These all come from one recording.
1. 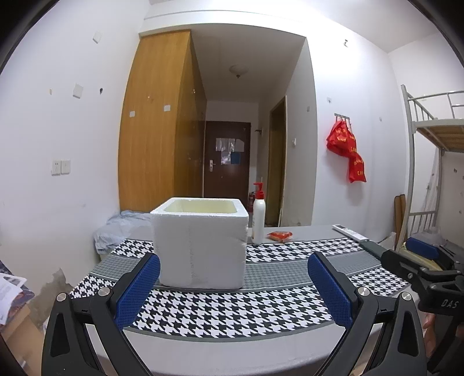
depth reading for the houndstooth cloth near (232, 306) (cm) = 29
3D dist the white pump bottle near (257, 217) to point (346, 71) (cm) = 206
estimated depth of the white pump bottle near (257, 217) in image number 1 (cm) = 55
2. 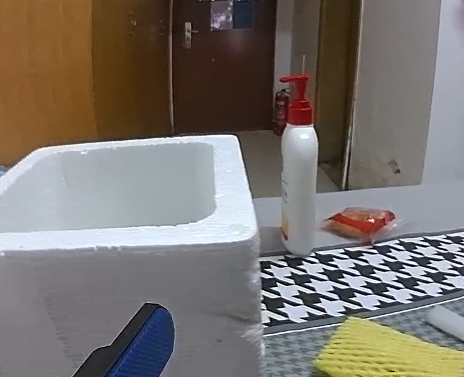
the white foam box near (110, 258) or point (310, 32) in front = white foam box near (110, 258)
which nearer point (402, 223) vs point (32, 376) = point (32, 376)
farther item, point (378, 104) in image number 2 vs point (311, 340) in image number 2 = point (378, 104) in image number 2
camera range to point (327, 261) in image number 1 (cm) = 9
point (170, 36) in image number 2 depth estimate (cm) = 363
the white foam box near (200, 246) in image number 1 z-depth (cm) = 31
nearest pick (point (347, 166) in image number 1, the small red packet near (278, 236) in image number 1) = small red packet near (278, 236) in image number 1
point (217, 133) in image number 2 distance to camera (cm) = 401
